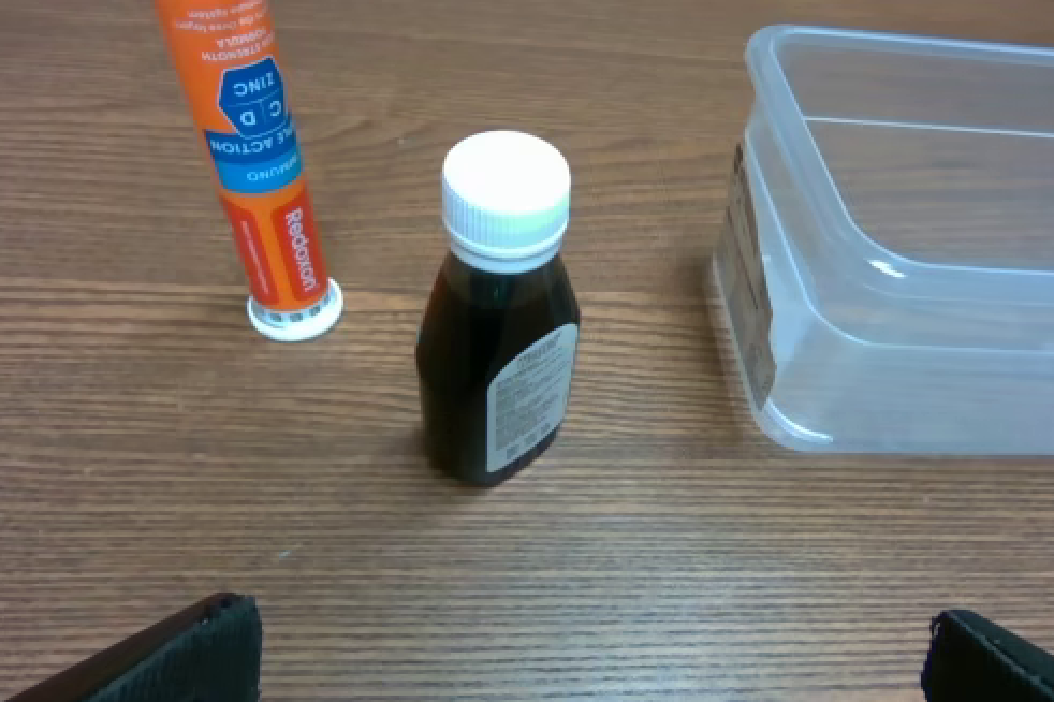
<question>Sweeping the orange tube farther from the white cap seen at (505, 174): fingers go on which side of the orange tube, right or left, in the camera view?</question>
<answer>right</answer>
<question>Explaining to a person looking back at the camera: is the orange tube on their right or left relative to the white cap seen at (505, 174)?</question>
<answer>right</answer>
